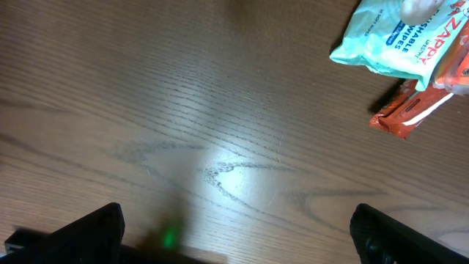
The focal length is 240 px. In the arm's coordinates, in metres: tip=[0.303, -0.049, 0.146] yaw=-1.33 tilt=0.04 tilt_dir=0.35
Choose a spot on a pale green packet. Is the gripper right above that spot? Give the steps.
Pale green packet: at (398, 48)
Spot straight below the gripper: (236, 101)
Error right in the image ≈ 0.125 m
Error up in the image ≈ 0.057 m
Image right, in the arm's axes = (cos(yaw), sin(yaw)) = (cos(-1.33), sin(-1.33)) = (0.238, -0.971)
Image up, in the arm's axes = (-sin(yaw), cos(yaw)) = (0.971, 0.238)
Move = error right × image right + error up × image up = 0.125 × (0.238, -0.971) + 0.057 × (0.971, 0.238) = (0.085, -0.108) m
New position = tip + move = (0.303, -0.049) + (0.085, -0.108) = (0.388, -0.157) m
Distance to move = √(0.085² + (-0.108)²) = 0.137 m
Lined up (within 0.02 m)? 0.137 ≥ 0.02, so no
